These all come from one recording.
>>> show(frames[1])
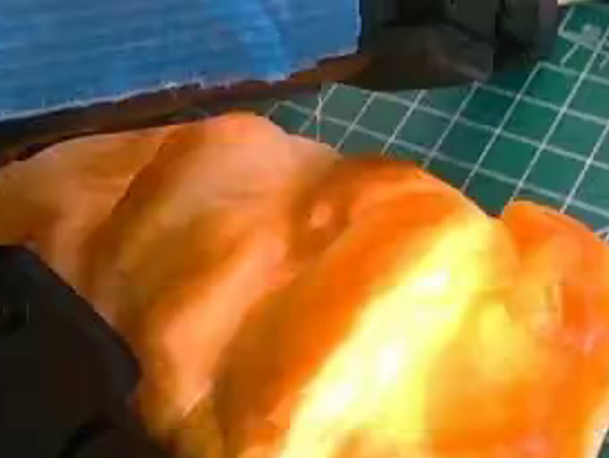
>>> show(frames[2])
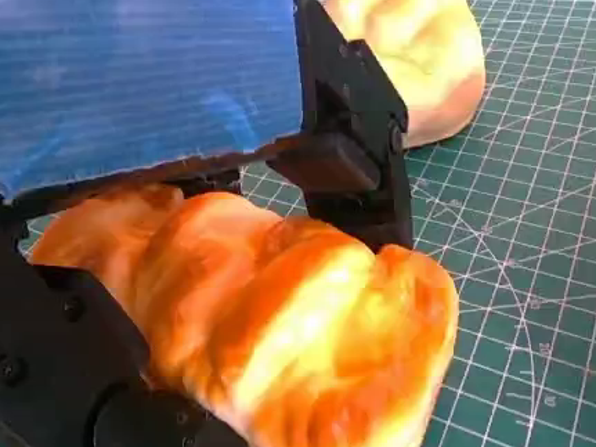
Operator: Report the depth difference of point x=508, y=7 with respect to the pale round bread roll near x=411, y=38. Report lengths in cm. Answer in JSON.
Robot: {"result_cm": 9.0}
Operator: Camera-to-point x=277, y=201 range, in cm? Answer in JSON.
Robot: {"result_cm": 20.6}
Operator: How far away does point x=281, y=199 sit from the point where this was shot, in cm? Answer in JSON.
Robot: {"result_cm": 20.7}
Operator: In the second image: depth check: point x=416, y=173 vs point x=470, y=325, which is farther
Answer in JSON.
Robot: {"result": "point x=416, y=173"}
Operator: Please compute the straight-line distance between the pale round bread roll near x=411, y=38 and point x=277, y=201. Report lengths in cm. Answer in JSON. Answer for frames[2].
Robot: {"result_cm": 7.6}
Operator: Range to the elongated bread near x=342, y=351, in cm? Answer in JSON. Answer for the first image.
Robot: {"result_cm": 11.2}
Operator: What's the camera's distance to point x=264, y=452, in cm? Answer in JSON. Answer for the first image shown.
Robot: {"result_cm": 11.1}
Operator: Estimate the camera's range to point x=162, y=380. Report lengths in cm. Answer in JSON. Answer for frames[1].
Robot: {"result_cm": 11.5}
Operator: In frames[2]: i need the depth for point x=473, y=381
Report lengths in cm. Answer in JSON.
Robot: {"result_cm": 14.8}
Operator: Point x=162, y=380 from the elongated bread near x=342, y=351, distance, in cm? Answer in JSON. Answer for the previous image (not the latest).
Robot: {"result_cm": 2.4}
